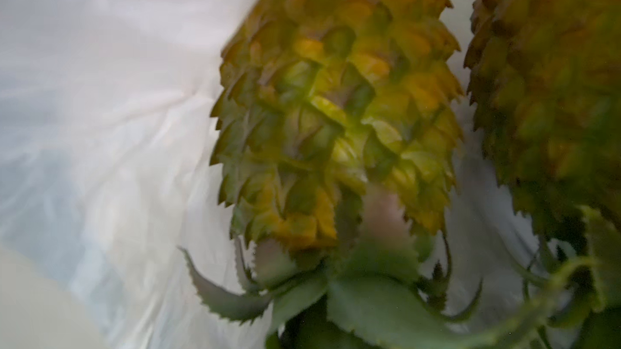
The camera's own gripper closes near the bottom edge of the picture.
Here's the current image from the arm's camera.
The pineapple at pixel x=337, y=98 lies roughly 0.073 m from the fingertips.
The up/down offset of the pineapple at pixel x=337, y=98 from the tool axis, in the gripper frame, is 0.072 m up.
